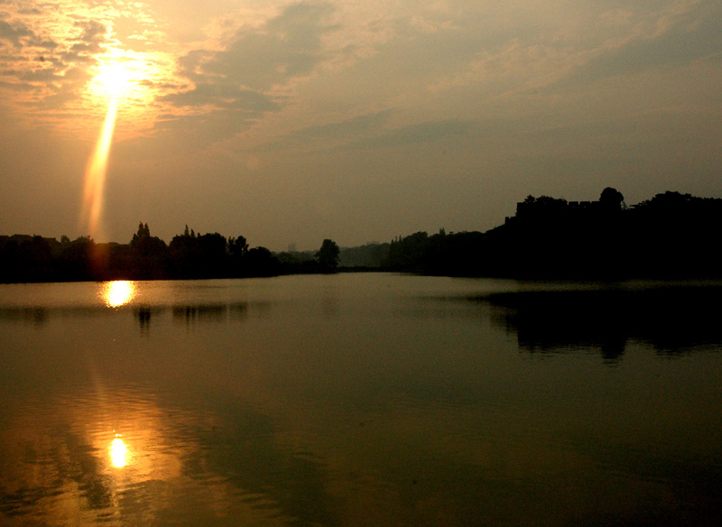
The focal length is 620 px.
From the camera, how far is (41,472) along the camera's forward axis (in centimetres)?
1220

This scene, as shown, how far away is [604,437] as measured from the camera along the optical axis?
14.1 metres

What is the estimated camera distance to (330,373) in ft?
73.4

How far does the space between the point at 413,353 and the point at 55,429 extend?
1500 centimetres

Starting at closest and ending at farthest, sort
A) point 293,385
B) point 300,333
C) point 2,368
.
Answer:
1. point 293,385
2. point 2,368
3. point 300,333

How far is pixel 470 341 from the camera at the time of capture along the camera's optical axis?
30375mm

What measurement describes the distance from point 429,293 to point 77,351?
171ft

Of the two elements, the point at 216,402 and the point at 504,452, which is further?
the point at 216,402

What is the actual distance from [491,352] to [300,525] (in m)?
18.1

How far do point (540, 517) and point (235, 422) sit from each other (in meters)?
8.27

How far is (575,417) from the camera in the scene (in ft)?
51.9

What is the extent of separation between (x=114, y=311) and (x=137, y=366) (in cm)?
2995

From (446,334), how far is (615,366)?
38.5 ft

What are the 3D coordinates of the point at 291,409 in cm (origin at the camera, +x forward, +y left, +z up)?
(1712, 189, -400)

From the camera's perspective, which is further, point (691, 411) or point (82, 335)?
point (82, 335)

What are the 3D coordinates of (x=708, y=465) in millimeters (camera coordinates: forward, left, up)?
(12203, -6786, -3945)

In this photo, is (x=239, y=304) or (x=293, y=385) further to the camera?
(x=239, y=304)

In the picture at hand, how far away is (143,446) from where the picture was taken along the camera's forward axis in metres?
13.8

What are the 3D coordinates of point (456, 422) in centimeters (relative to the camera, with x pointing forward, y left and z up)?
(1541, -235, -393)

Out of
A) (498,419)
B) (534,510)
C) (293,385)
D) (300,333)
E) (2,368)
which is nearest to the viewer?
(534,510)

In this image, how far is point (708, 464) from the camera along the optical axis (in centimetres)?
1226

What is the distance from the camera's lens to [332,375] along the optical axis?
21828 mm

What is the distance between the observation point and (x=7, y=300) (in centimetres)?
6644
